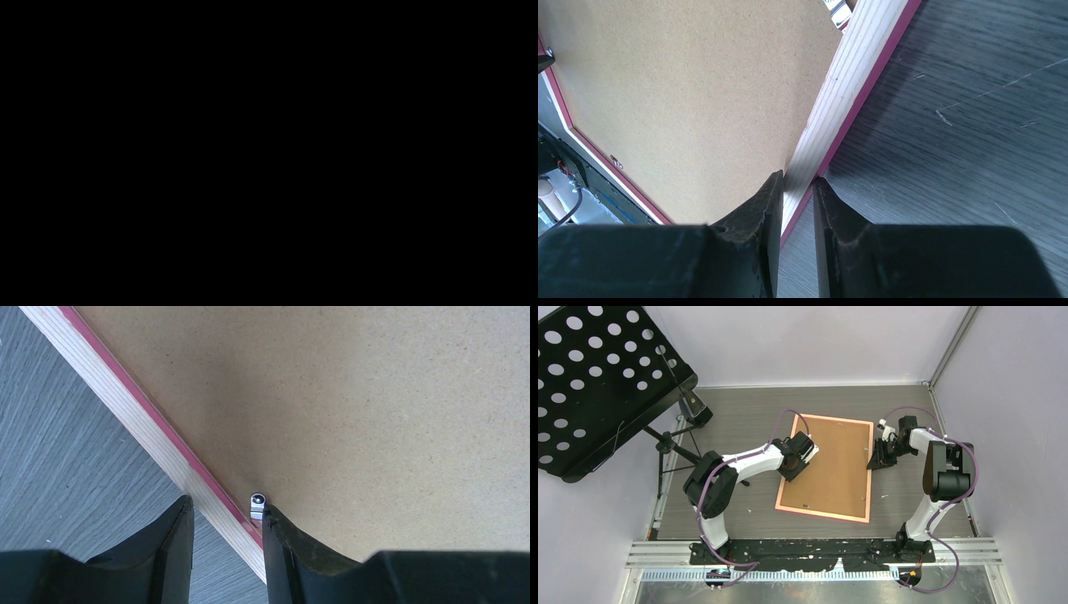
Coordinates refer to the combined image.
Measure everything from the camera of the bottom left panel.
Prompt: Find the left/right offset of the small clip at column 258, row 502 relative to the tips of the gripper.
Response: right 1.3 cm

